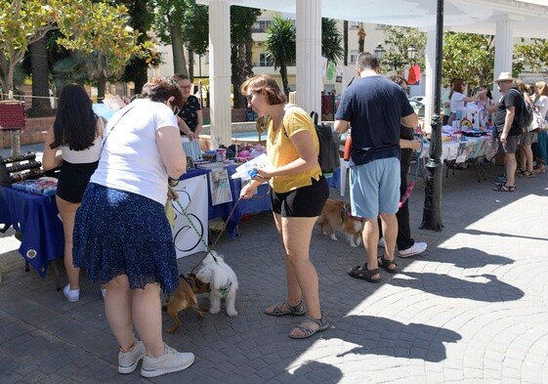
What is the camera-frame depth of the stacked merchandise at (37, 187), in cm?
501.6
